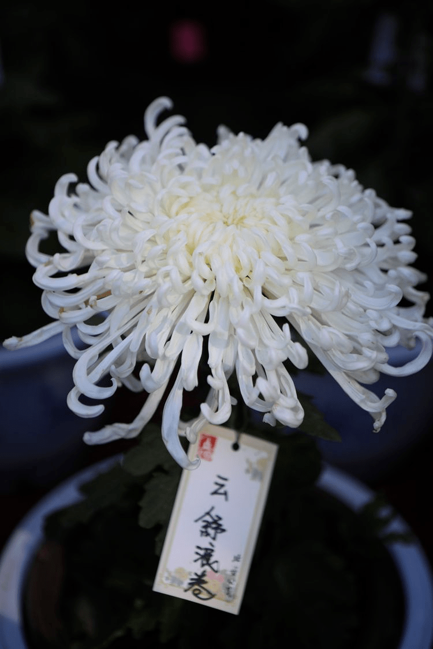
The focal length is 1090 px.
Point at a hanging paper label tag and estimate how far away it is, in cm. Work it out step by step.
Pixel: (217, 519)
Endpoints: (194, 601), (241, 435)
Span in pixels = √((241 − 194)² + (601 − 435)²) = 173 px
Physical span ≈ 8.7 cm
Distance = focal length × physical span / span in pixels = 1090 × 8.7 / 173 = 54.8 cm
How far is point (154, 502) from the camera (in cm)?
55.3
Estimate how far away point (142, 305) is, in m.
0.521
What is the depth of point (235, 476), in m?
0.557
